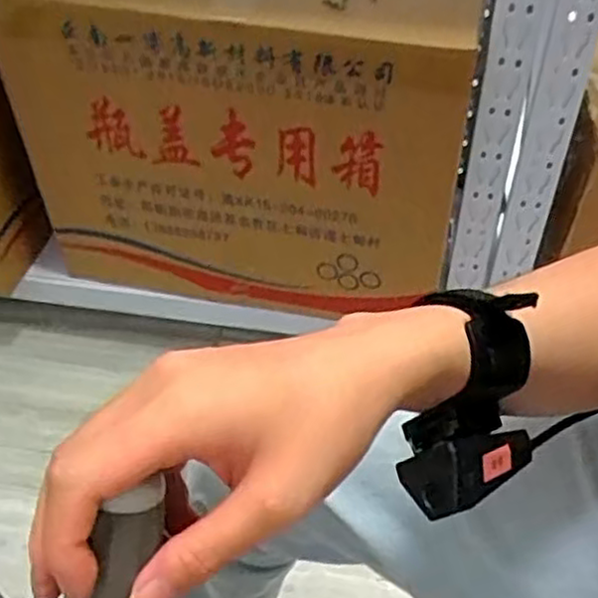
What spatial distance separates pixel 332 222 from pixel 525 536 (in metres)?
0.629

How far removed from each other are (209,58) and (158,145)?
7.55 inches

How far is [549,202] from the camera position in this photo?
90.3 centimetres

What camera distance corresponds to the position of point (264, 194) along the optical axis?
3.509 ft

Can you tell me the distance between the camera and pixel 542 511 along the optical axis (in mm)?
449

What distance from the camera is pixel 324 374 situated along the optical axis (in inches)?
10.84

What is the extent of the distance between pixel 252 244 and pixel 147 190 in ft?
0.613

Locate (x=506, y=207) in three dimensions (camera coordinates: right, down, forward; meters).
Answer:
(0.266, -0.118, 0.931)

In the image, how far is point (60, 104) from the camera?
3.618 feet

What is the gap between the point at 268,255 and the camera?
1101 mm

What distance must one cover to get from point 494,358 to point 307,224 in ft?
2.396

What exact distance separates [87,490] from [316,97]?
72.5 cm

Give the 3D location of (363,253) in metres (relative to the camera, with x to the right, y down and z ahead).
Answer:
(0.091, -0.064, 1.039)

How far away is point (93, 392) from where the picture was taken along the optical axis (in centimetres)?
129.3

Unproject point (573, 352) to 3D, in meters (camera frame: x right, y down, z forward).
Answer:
(0.133, 0.026, 0.350)

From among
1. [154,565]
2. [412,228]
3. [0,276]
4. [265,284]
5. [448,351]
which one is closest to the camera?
[154,565]

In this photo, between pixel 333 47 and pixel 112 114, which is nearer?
pixel 333 47

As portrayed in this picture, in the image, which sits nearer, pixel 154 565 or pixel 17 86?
pixel 154 565

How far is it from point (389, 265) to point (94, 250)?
19.02 inches

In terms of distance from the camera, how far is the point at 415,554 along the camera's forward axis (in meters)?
0.470

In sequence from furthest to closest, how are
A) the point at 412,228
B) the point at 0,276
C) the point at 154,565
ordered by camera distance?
the point at 0,276, the point at 412,228, the point at 154,565

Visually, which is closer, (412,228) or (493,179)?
(493,179)

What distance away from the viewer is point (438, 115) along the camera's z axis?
2.881 ft
